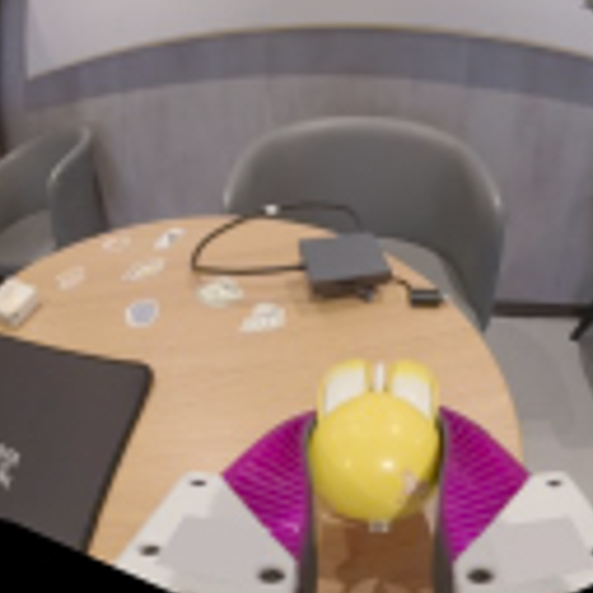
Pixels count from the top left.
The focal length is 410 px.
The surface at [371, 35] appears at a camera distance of 41 in.
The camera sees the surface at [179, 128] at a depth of 54 in.
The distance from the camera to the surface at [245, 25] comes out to 42 in.
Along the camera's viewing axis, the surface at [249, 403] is 11 in out.
